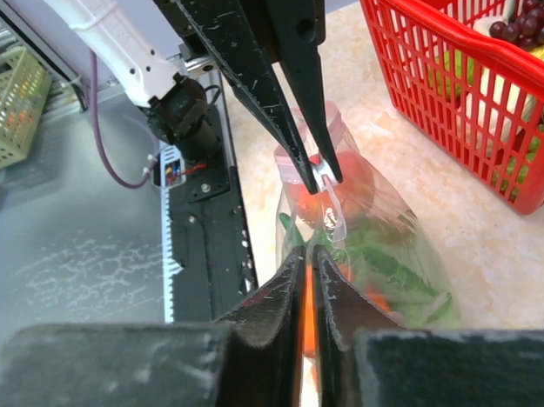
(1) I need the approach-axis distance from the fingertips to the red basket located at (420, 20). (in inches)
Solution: 9
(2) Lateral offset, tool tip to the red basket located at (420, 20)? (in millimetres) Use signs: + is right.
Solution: 90
